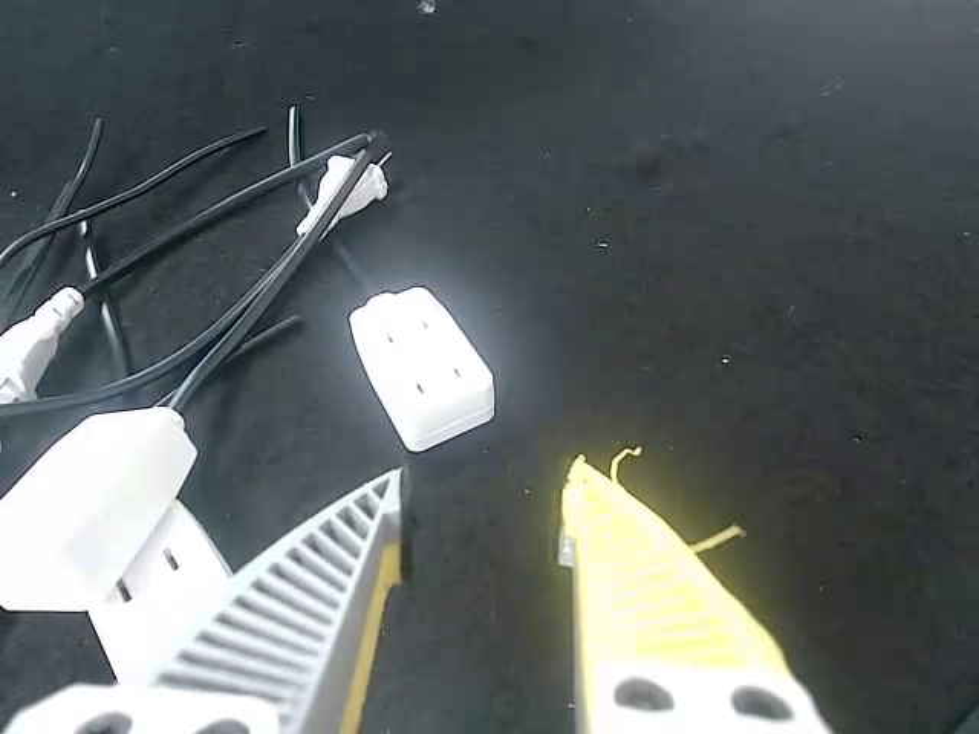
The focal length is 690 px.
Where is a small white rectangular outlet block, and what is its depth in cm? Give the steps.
Pixel: (421, 372)
Edge pixels: (373, 390), (467, 338)
Apparent size = √((467 − 373)² + (390 − 338)²) = 107 px
Actual size ≈ 3.2 cm
Distance = focal length × actual size ÷ apparent size = 690 × 3.2 ÷ 107 = 20.6 cm
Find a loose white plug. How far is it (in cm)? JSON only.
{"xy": [367, 187], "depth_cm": 27.0}
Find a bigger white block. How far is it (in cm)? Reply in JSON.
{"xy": [92, 488], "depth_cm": 16.1}
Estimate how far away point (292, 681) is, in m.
0.076
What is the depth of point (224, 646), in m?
0.081
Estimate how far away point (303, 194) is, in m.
0.277
